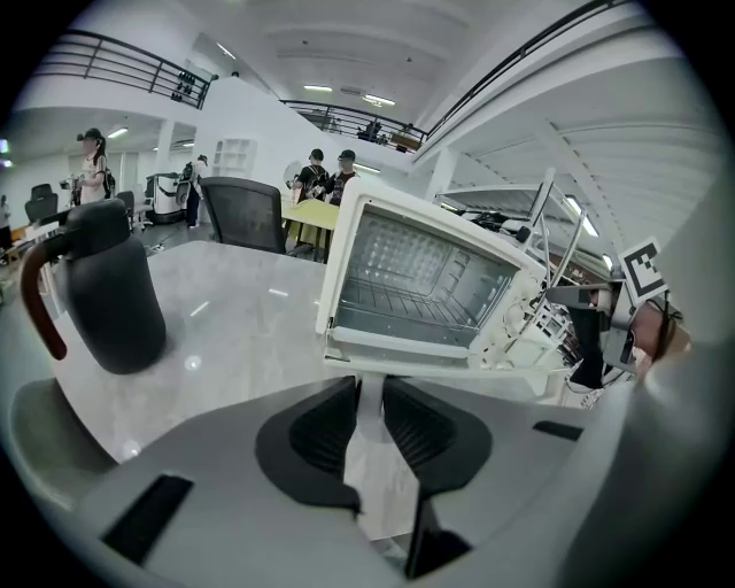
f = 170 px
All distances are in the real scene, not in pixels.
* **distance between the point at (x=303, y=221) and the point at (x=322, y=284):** 45 inches
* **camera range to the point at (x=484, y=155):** 86 inches
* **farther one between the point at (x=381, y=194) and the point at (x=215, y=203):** The point at (x=215, y=203)
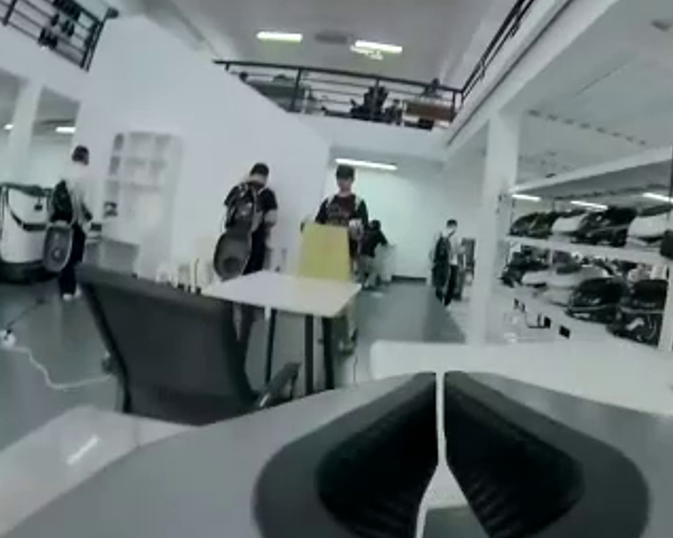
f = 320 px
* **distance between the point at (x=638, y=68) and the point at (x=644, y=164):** 60 inches
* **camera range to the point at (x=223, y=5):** 229 inches
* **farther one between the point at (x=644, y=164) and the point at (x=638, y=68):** The point at (x=638, y=68)
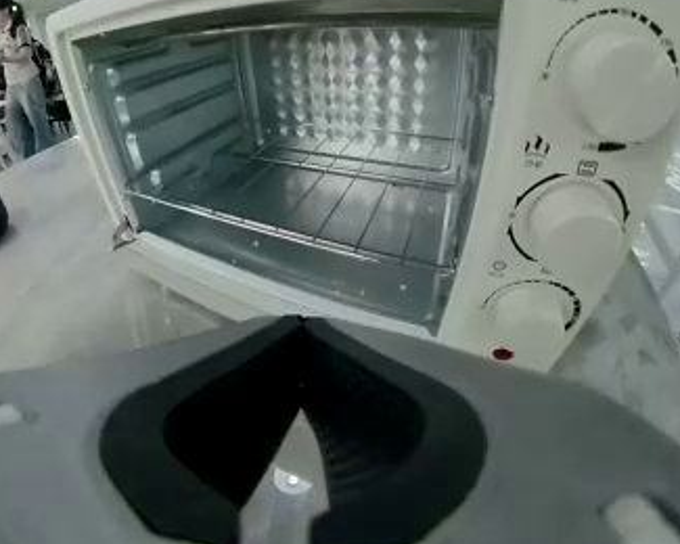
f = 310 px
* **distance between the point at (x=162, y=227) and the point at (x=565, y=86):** 15 inches
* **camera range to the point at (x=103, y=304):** 11 inches
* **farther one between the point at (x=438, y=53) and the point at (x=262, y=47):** The point at (x=262, y=47)
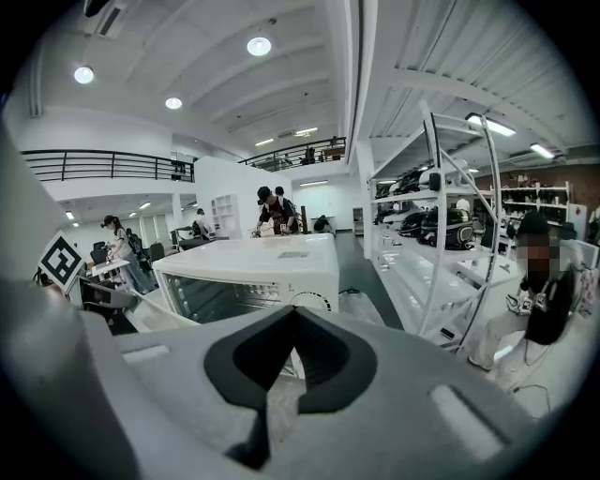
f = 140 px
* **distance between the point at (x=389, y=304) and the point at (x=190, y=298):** 72 inches
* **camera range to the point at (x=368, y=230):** 102 inches
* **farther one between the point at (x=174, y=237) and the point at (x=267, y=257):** The point at (x=174, y=237)
